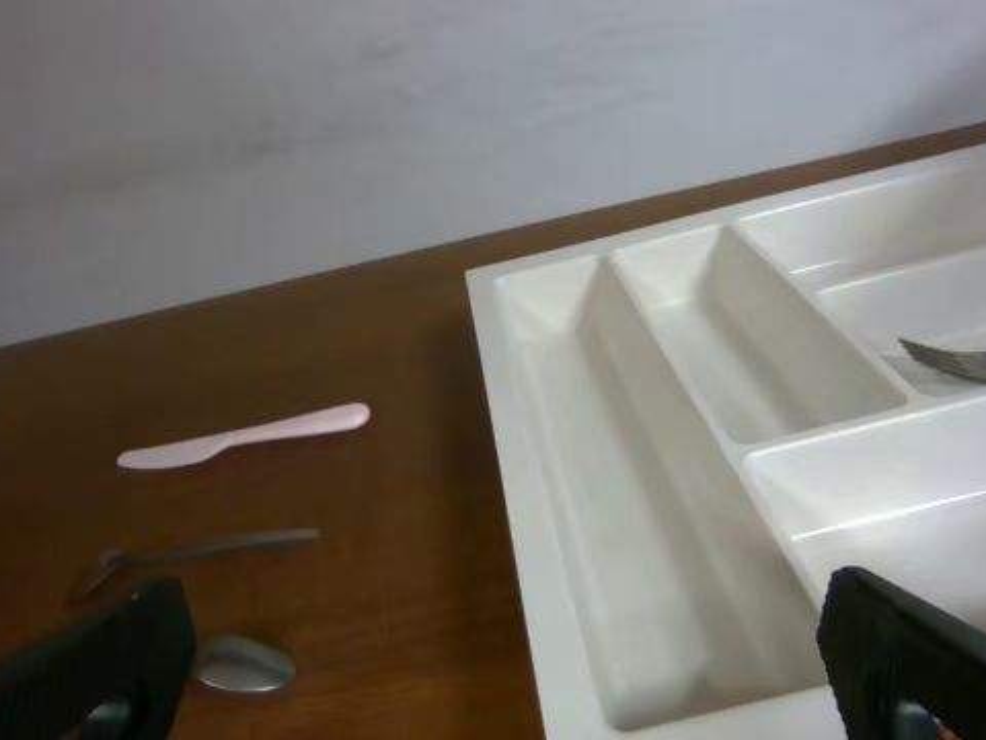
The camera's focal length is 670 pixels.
> Given the gripper's current pointing direction, how far ahead of the fingertips is the spoon located at (243, 667)? No need to be exact.
about 0.13 metres
> Would you say the end effector should go up or down, in its camera view, to point directly at the spoon located at (243, 667)?
down
> Determine the left-right offset of the spoon located at (243, 667) from the fingertips. No need to be exact.
left 0.11 metres
